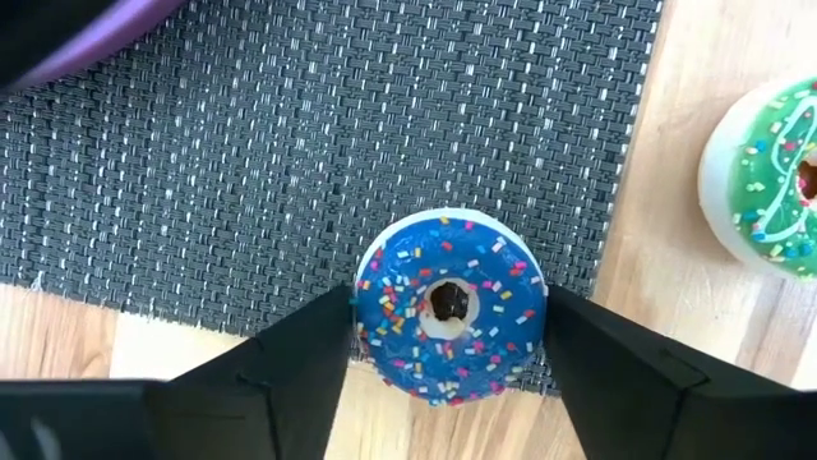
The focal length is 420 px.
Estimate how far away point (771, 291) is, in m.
0.112
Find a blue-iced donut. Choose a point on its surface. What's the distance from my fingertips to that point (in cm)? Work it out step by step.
Where the fingertips would meet: at (449, 306), depth ≈ 11.0 cm
Blue-iced donut: at (452, 289), depth ≈ 10.1 cm
Ahead = object depth - fingertip depth = 10.1 - 11.0 = -0.9 cm
Right of the fingertips ≈ 0.0 cm
Down from the fingertips ≈ -0.6 cm
Straight-line distance = √(ahead² + right² + down²) = √((-0.9)² + 0.0² + (-0.6)²) = 1.1 cm
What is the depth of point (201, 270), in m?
0.120
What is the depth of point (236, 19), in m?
0.111
